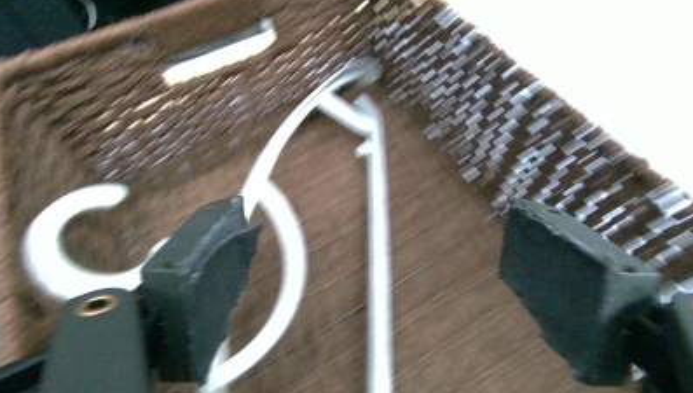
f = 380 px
estimated depth of the spot at pixel x=82, y=365 (centimeters): 5
estimated depth of the woven wall located at x=512, y=119 (centimeters): 23
estimated depth of the spot at pixel x=123, y=310 (centimeters): 6
estimated depth of the spot at pixel x=657, y=219 (centimeters): 18
estimated depth of the spot at pixel x=573, y=107 (centimeters): 19
estimated depth of the spot at pixel x=48, y=257 (centimeters): 18
the spot at pixel x=103, y=130 depth (from camera) (centimeters): 26
the spot at pixel x=479, y=109 distance from lens (centimeters): 25
